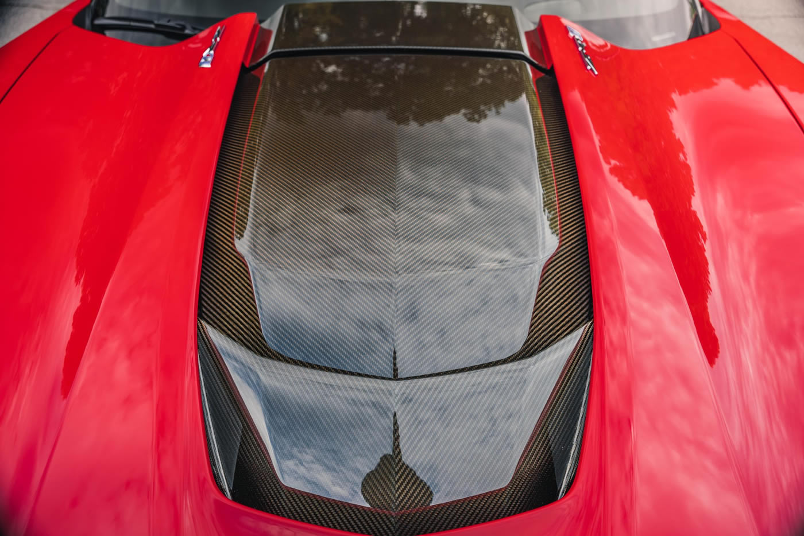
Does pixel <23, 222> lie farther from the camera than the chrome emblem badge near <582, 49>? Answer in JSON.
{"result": false}

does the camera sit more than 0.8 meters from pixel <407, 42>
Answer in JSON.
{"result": true}

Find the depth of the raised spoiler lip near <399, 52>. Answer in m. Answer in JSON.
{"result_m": 1.40}

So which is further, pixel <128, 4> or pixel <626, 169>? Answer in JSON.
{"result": "pixel <128, 4>"}

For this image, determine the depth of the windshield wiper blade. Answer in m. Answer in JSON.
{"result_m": 1.50}

